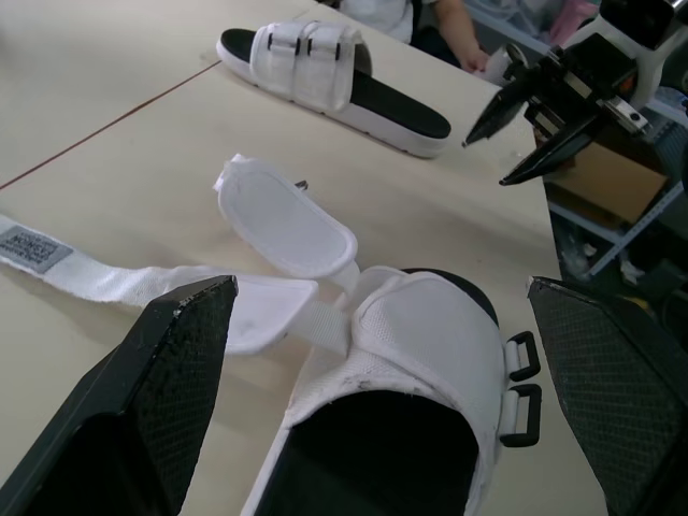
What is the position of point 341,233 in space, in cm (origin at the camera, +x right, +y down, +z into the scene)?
(-0.2, -1.2, 20.6)

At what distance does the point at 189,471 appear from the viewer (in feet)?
0.24

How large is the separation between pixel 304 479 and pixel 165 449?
0.11 meters

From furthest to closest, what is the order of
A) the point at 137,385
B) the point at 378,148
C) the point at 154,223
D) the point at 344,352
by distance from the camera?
the point at 378,148 → the point at 154,223 → the point at 344,352 → the point at 137,385

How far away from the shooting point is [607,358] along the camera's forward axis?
2.80 inches

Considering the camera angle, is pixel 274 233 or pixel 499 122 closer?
pixel 274 233

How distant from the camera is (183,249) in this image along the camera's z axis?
9.69 inches

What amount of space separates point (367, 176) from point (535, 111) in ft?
0.46

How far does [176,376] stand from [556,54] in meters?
0.30

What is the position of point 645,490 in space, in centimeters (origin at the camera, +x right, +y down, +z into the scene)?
(4.4, 3.4, 6.1)

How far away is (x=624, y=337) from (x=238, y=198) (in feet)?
0.55

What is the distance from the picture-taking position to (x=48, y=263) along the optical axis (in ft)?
0.65

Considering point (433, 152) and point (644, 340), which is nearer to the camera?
point (644, 340)

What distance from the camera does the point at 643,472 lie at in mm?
62

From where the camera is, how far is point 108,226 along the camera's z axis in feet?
0.79

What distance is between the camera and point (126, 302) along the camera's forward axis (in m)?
0.19

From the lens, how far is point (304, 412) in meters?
0.16

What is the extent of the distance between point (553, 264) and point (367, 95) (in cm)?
24.4

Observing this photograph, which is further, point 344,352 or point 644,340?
point 344,352

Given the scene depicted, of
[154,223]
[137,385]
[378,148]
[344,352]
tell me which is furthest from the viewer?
[378,148]

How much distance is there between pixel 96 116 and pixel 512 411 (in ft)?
1.08

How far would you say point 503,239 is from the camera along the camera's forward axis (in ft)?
1.22

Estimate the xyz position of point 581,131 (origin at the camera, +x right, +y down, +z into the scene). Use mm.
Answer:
(148, -80, 264)
